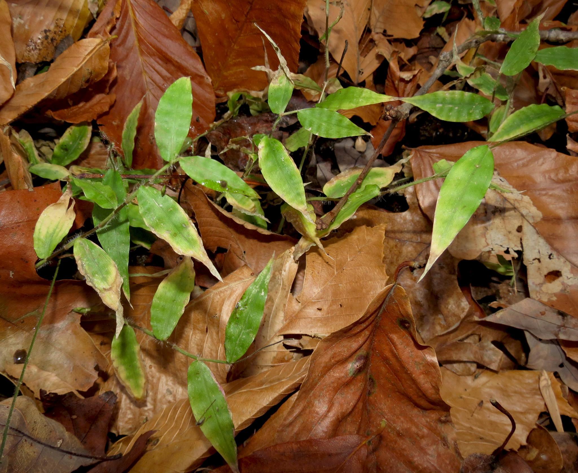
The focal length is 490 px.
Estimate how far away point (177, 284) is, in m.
0.162
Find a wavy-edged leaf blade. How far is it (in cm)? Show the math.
Position in the image: (460, 198)
Edge pixels: (419, 279), (485, 144)
Apparent size = √((485 − 419)² + (279 − 144)²) = 150 px
Real size ≈ 4.3 cm
Depth = focal length × real size ÷ apparent size = 490 × 4.3 ÷ 150 = 14.0 cm
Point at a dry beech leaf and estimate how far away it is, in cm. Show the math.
Position in the image: (185, 335)
Edge pixels: (114, 429), (244, 266)
Apparent size = √((244 − 114)² + (429 − 266)²) = 208 px
Real size ≈ 7.3 cm
Depth = focal length × real size ÷ apparent size = 490 × 7.3 ÷ 208 = 17.2 cm
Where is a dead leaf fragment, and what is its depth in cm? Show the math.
Position in the image: (338, 283)
Edge pixels: (295, 333), (384, 229)
Apparent size = √((384 − 295)² + (333 − 229)²) = 137 px
Real size ≈ 4.8 cm
Depth = focal length × real size ÷ apparent size = 490 × 4.8 ÷ 137 = 17.2 cm
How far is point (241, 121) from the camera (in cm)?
20.5
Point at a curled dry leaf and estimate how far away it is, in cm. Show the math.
Position in the image: (233, 234)
Edge pixels: (183, 195), (269, 258)
Apparent size = √((269 − 183)² + (258 − 195)²) = 107 px
Real size ≈ 3.8 cm
Depth = focal length × real size ÷ apparent size = 490 × 3.8 ÷ 107 = 17.4 cm
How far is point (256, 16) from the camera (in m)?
0.186
